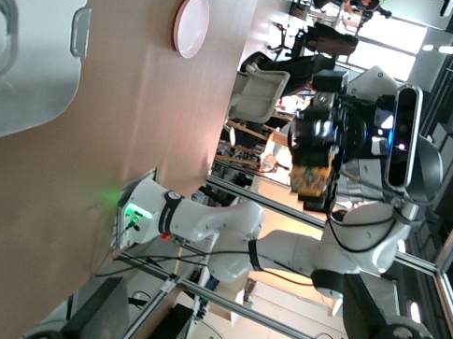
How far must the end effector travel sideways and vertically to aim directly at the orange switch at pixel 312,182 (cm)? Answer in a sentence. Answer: In its own frame, the gripper should go toward the orange switch at pixel 312,182 by 6.2cm to the right and 0.6cm up.
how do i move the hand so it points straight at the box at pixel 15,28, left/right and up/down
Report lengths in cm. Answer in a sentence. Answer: To line the gripper up with the box at pixel 15,28, it should move 24.9cm to the left and 16.5cm up.
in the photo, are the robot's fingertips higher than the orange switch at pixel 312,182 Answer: No.
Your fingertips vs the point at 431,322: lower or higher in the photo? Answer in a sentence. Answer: In the photo, the fingertips appear higher than the point at 431,322.
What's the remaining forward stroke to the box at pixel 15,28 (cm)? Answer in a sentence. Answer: Along the tool axis, the box at pixel 15,28 sits beyond the tool tip by 23.0cm.
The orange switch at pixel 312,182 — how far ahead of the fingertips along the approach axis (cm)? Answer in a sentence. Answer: To be level with the orange switch at pixel 312,182, the gripper must still advance 20.1cm.
